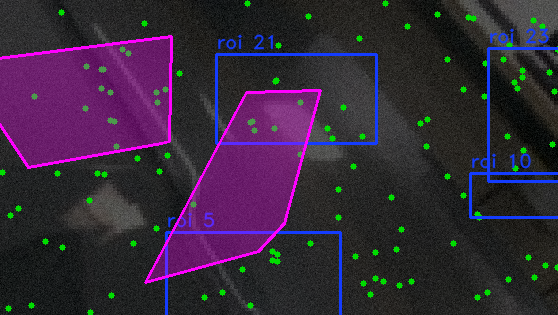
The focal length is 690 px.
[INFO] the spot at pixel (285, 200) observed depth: 0.176 meters.
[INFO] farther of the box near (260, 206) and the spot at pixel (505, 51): The spot at pixel (505, 51).
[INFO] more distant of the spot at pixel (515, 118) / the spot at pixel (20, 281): The spot at pixel (515, 118).
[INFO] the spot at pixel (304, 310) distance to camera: 0.146 meters.
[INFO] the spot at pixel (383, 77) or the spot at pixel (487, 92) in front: The spot at pixel (487, 92).
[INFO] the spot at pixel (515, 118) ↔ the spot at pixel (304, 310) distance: 0.990 meters.
